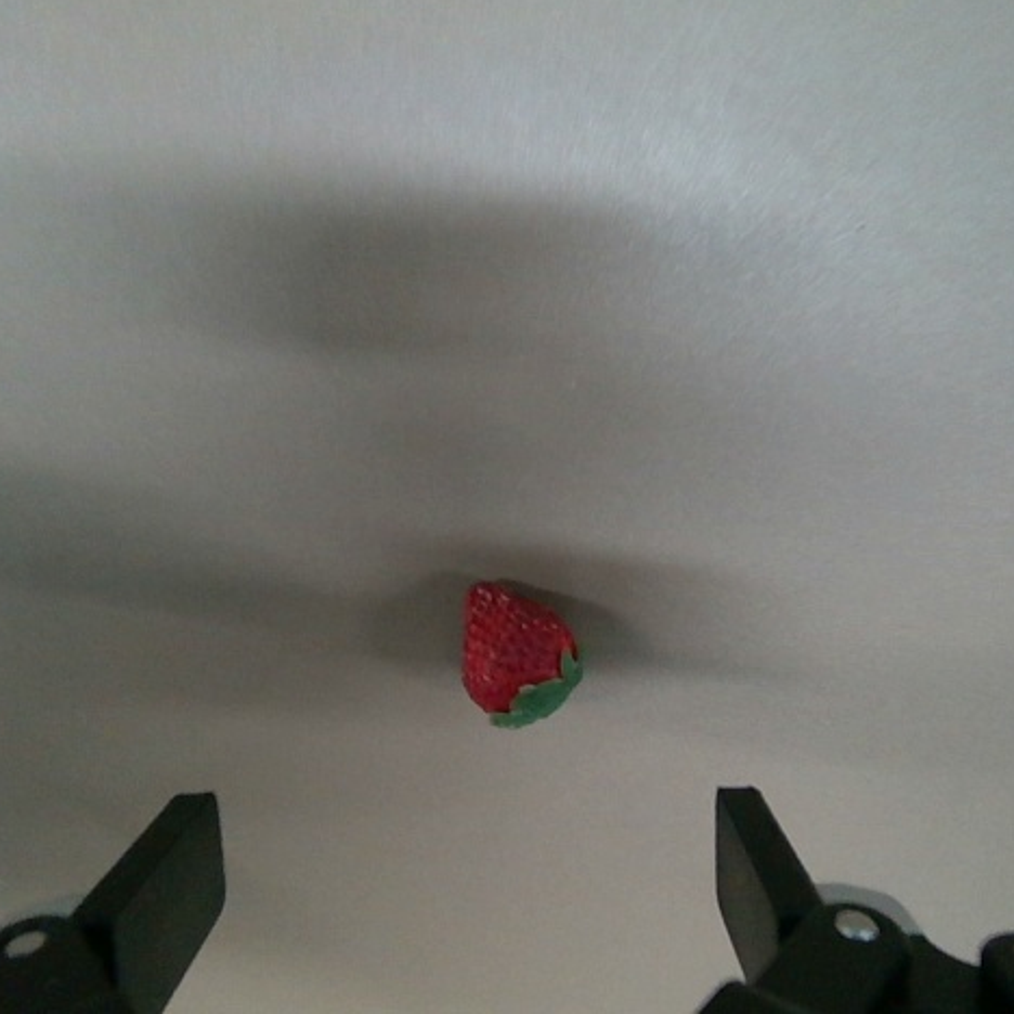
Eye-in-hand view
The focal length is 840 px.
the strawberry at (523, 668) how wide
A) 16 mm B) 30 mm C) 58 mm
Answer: B
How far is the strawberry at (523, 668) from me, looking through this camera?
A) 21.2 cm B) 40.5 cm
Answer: A
